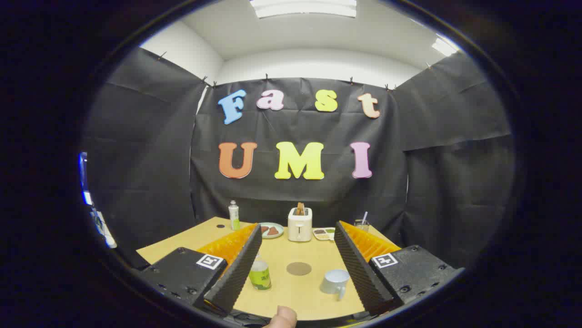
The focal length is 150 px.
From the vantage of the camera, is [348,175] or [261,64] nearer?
[348,175]

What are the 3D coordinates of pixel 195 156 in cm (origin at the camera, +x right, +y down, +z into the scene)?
(-80.2, -9.7, 97.3)

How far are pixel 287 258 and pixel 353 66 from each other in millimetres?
1919

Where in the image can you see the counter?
[291, 296]

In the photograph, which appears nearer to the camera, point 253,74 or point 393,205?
point 393,205

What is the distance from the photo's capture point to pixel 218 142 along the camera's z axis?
40.88 inches

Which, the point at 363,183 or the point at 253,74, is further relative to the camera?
the point at 253,74

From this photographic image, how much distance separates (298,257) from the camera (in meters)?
0.490

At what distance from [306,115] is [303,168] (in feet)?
1.545

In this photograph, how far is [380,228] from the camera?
91.1cm

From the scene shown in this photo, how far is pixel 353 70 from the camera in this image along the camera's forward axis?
112.1cm

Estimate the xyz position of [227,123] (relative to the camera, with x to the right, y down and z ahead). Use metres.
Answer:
(-0.563, -0.409, 1.068)

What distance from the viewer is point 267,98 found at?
109.6 cm

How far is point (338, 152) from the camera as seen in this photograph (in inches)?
39.86

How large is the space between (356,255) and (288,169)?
937 mm

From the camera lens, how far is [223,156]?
3.349ft

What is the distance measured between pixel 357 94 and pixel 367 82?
0.271 metres

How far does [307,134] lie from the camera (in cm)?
105.2
